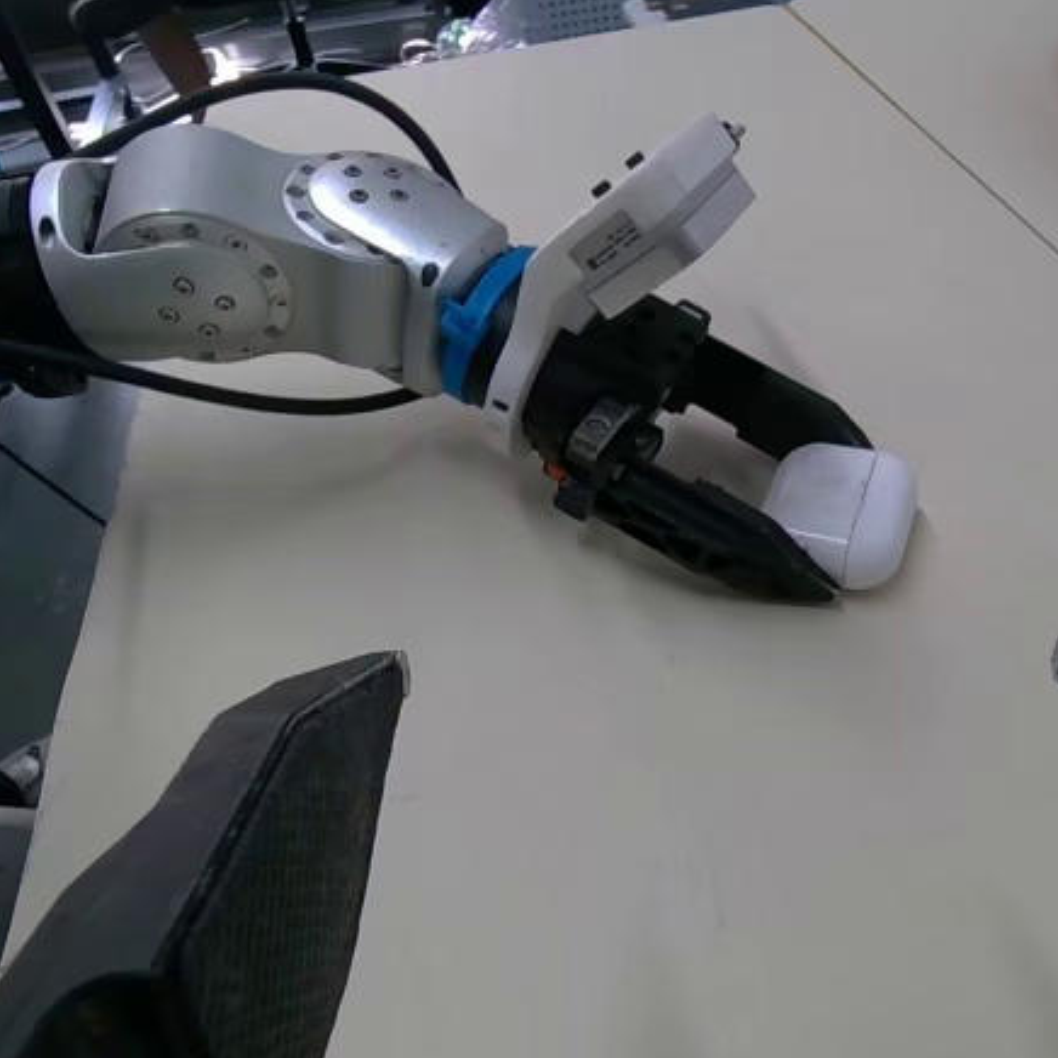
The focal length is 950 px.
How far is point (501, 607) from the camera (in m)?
0.300
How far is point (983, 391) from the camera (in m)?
0.360
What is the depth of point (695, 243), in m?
0.260
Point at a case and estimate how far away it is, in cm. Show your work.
Position in the image: (843, 513)
Endpoints: (795, 448), (904, 557)
Size in pixels = √((904 - 795)² + (557 - 448)²) = 154 px
Actual size ≈ 5.2 cm
Distance from the camera = focal length × actual size / size in pixels = 950 × 5.2 / 154 = 32.1 cm
